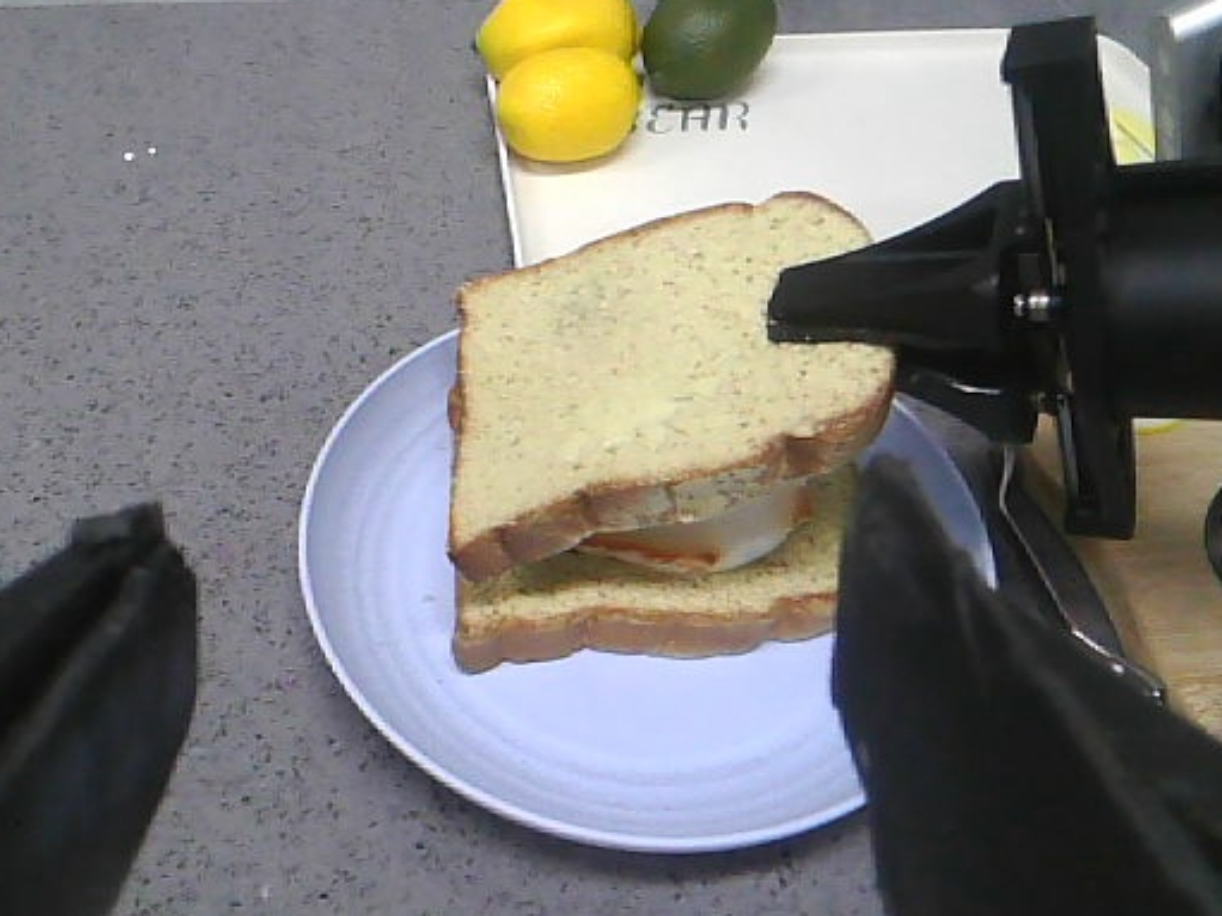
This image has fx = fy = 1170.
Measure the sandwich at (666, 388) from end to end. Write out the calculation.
True size ≈ 14.2 cm
Endpoints: (655, 220), (684, 657)
Size in the image = √((684 - 655)² + (657 - 220)²) = 438 px
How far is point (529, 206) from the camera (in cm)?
57.1
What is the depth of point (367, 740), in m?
0.356
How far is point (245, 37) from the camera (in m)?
0.708
